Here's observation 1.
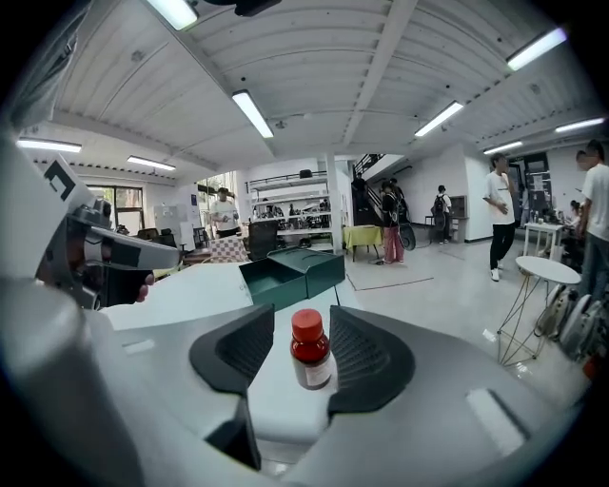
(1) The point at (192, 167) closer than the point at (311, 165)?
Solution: yes
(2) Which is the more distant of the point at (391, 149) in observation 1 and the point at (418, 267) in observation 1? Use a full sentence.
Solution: Depth comparison of the point at (391, 149) in observation 1 and the point at (418, 267) in observation 1: the farther is the point at (391, 149) in observation 1.
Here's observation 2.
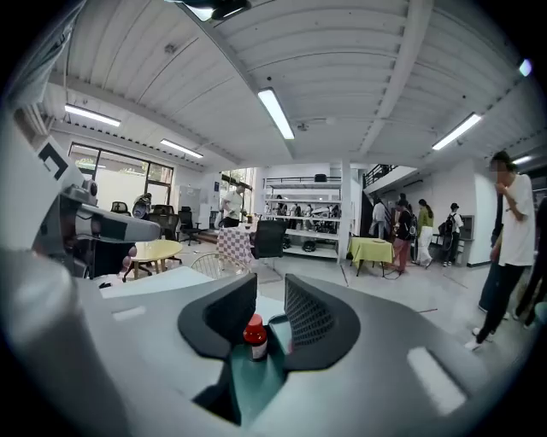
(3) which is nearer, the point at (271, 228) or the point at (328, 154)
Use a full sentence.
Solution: Between the point at (271, 228) and the point at (328, 154), the one closer to the camera is the point at (271, 228).
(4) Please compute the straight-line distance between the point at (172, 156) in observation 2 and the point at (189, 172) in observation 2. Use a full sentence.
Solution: The Euclidean distance from the point at (172, 156) in observation 2 to the point at (189, 172) in observation 2 measures 102 centimeters.
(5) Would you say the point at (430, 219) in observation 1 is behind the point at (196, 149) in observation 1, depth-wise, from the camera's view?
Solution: yes
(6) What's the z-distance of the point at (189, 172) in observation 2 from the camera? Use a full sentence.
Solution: The distance from the camera to the point at (189, 172) in observation 2 is 464 centimeters.
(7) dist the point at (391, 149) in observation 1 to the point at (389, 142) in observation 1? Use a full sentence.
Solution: In the real scene, the point at (391, 149) in observation 1 and the point at (389, 142) in observation 1 are separated by 23 centimeters, point to point.
